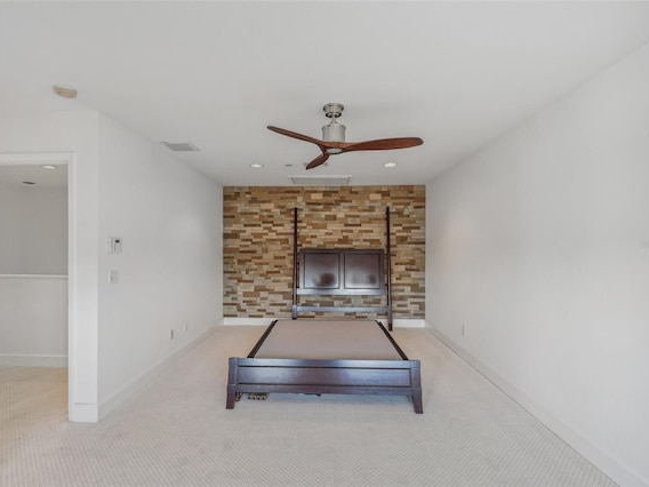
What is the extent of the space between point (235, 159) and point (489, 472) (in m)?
3.72

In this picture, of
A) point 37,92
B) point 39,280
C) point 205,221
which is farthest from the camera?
point 205,221

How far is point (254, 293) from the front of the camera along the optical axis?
582 centimetres

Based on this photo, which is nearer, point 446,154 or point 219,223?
point 446,154

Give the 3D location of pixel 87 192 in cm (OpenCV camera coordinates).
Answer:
(-186, -40, 260)

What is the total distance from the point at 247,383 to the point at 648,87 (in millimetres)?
3265

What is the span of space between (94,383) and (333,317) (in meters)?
3.85

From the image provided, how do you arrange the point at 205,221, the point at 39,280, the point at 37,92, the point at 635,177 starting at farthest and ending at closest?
the point at 205,221
the point at 39,280
the point at 37,92
the point at 635,177

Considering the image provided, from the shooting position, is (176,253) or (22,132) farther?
(176,253)

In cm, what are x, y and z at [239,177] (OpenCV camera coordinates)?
(-129, -99, 507)

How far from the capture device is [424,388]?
3286 mm

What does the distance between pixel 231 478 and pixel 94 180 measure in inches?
92.4

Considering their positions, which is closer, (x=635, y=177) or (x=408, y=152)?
(x=635, y=177)

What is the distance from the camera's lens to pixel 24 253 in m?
5.23

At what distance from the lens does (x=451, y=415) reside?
9.11 feet

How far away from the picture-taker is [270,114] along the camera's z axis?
267 centimetres

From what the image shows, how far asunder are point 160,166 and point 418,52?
2902 mm

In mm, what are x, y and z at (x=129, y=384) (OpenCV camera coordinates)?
(-1763, 1275, 3010)

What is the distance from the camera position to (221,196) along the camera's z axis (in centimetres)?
571

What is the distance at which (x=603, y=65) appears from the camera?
2.02 m

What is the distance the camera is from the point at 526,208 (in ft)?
9.53

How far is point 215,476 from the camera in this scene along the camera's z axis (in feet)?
6.60

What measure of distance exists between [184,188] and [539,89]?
377 centimetres
